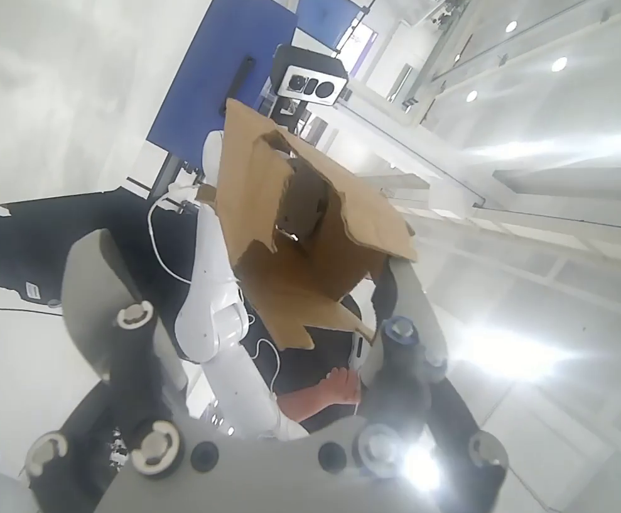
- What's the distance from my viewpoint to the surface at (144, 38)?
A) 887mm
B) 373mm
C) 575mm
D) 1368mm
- B)
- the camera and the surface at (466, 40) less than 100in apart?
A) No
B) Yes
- A)
